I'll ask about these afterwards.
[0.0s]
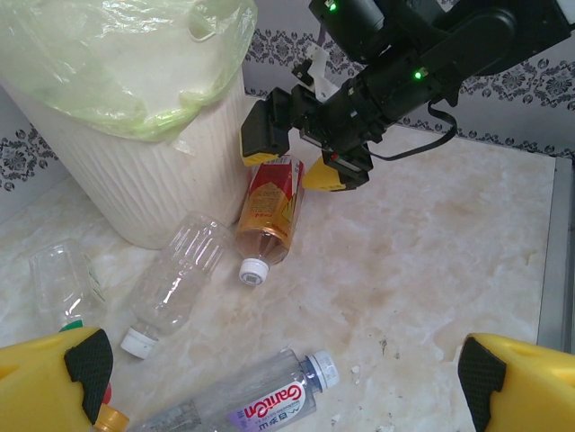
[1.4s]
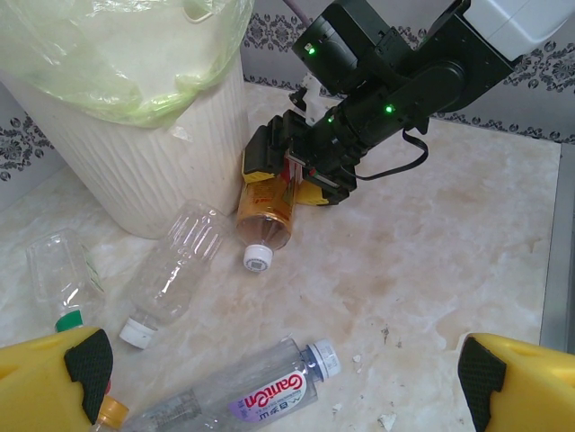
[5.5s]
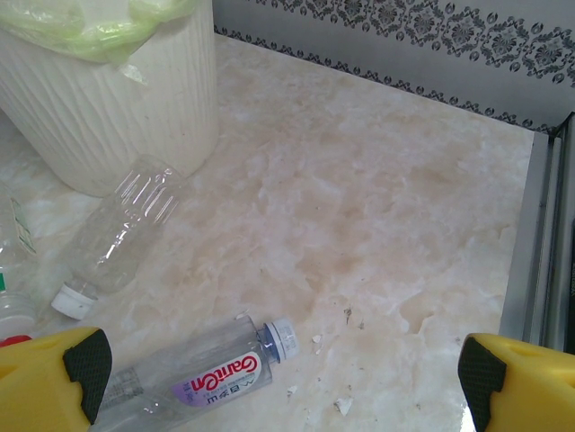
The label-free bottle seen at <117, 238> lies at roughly 330mm from the camera.
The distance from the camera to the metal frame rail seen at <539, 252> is 394mm.
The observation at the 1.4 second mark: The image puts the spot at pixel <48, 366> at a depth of 71mm.
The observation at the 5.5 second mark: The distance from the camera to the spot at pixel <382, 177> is 441mm.
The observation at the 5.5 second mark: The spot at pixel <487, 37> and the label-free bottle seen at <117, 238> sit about 572mm from each other.
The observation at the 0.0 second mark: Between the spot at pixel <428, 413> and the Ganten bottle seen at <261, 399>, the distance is 150mm.
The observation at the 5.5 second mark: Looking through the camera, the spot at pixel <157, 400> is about 282mm away.
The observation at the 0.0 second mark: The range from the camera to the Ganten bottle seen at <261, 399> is 281mm.
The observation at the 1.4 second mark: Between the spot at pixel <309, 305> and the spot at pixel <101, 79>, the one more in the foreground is the spot at pixel <101, 79>.
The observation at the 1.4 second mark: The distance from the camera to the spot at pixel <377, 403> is 308mm.
